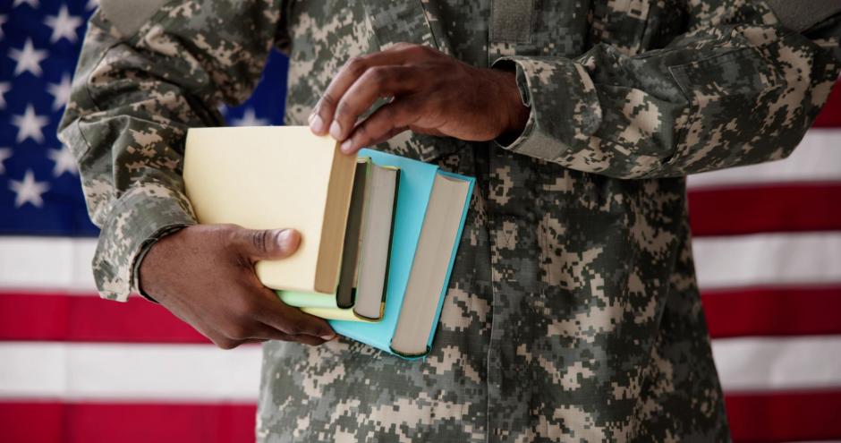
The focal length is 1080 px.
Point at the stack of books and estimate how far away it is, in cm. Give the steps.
Position in the image: (337, 225)
Endpoints: (187, 134), (445, 290)
Size in the image = √((445 - 187)² + (290 - 134)²) = 301 px
True size ≈ 27.9 cm
Distance = focal length × true size / size in the image = 1080 × 27.9 / 301 = 100.1 cm
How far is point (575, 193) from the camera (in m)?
1.134
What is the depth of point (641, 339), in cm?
112.9
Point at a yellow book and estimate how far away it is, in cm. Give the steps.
Position in the image: (275, 194)
Endpoints: (192, 128), (341, 251)
Size in the image = √((341 - 192)² + (251 - 128)²) = 193 px
True size ≈ 17.6 cm
Distance = focal length × true size / size in the image = 1080 × 17.6 / 193 = 98.5 cm
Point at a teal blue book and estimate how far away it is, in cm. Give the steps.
Position in the image: (407, 251)
Endpoints: (395, 353), (436, 166)
Size in the image = √((436 - 395)² + (353 - 166)²) = 191 px
True size ≈ 18.1 cm
Distance = focal length × true size / size in the image = 1080 × 18.1 / 191 = 102.3 cm
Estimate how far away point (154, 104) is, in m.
1.174
